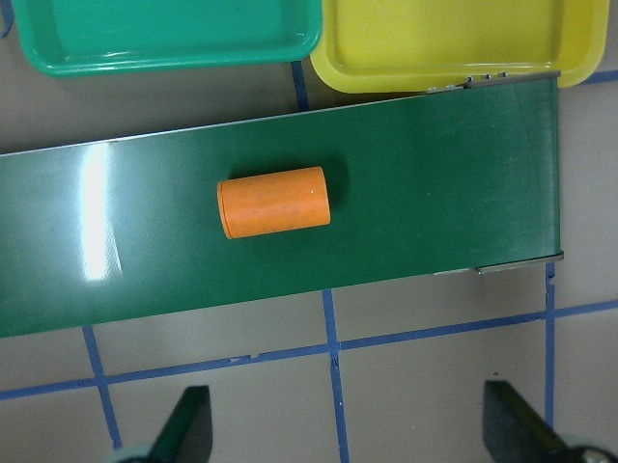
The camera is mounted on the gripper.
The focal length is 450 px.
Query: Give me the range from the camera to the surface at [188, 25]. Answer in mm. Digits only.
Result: 390
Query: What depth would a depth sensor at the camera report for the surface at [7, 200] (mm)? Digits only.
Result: 354
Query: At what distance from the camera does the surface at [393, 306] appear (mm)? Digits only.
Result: 469
